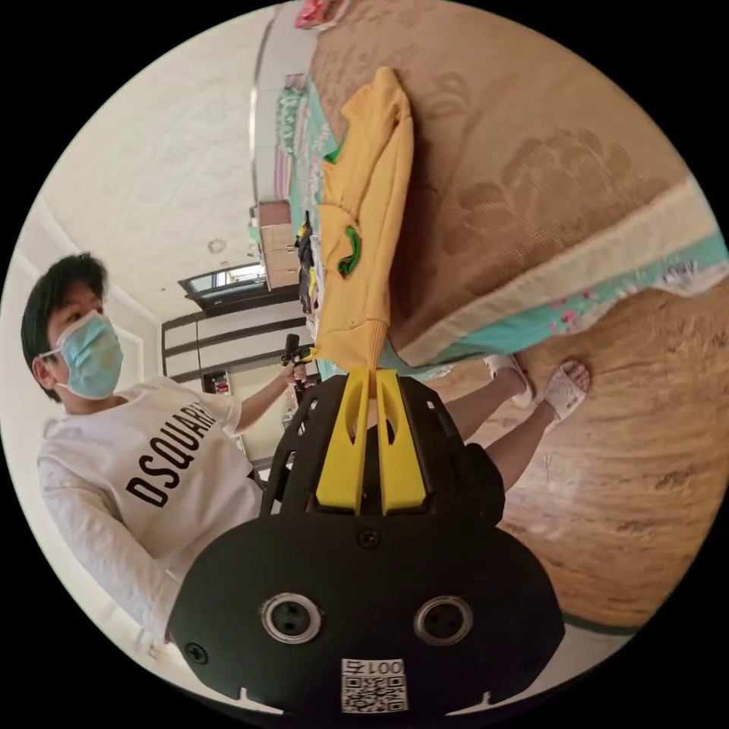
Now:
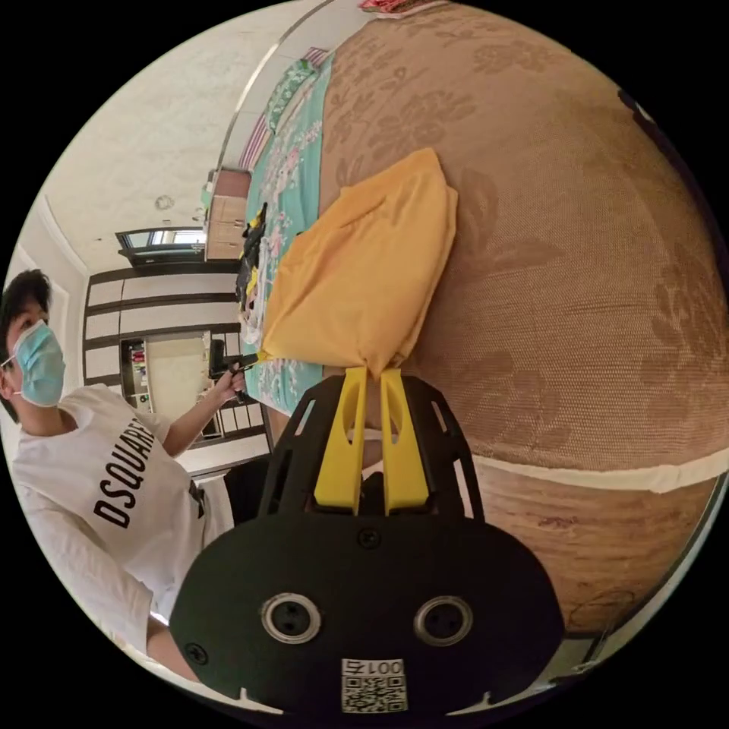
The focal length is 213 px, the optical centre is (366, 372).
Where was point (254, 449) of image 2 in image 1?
hidden
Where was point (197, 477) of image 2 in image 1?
hidden
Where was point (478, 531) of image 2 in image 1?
on the gripper
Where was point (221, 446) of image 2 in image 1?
hidden
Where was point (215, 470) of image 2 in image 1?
hidden
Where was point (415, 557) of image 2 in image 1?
on the gripper
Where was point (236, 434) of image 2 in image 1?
hidden
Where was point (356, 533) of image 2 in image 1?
on the gripper
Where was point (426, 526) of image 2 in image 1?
on the gripper
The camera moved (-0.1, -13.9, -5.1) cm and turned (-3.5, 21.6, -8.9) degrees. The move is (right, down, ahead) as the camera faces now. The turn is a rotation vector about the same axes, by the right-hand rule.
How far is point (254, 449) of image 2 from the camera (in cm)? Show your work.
In image 1: hidden, so can't triangulate
Estimated depth: about 294.0 cm
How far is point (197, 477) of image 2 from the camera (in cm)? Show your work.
In image 1: hidden, so can't triangulate
Estimated depth: about 233.8 cm
